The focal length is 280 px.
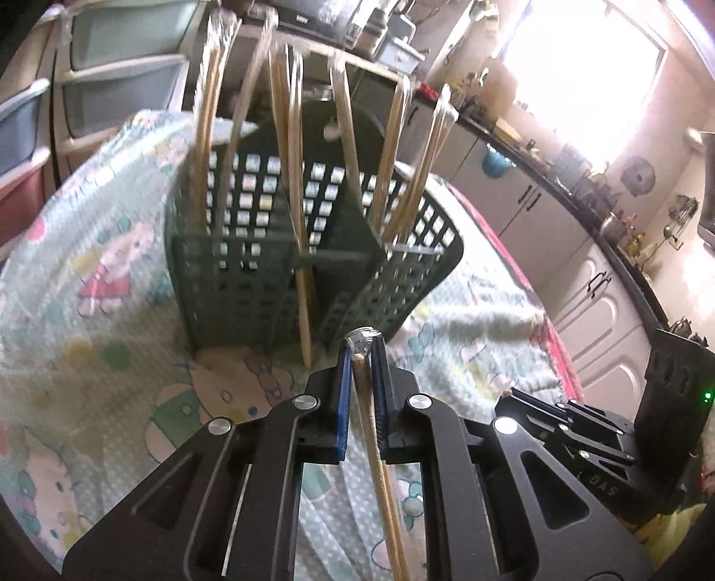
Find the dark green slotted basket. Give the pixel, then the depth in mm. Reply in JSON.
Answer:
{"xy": [250, 267], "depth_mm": 135}

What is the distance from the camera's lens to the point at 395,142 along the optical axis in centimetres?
17.3

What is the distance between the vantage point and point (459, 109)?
1237 millimetres

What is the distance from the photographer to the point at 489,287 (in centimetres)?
39.2

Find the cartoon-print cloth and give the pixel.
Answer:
(90, 313)

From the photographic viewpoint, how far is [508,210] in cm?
129.6

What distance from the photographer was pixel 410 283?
0.189 metres

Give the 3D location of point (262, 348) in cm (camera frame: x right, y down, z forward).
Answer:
(-7.0, 4.7, 19.3)

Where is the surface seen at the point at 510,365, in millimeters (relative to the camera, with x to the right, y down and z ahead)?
(190, 99, 295)

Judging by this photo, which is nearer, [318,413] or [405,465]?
[318,413]

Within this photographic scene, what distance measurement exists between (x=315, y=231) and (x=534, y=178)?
1427 millimetres

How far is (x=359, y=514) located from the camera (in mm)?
136

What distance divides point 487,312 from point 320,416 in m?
0.303

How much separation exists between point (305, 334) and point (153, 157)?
13.62 inches

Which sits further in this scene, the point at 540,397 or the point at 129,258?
the point at 540,397

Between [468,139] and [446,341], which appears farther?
[468,139]

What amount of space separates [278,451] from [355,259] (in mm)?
108

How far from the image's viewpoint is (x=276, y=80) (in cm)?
11.5

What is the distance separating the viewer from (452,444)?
58 millimetres
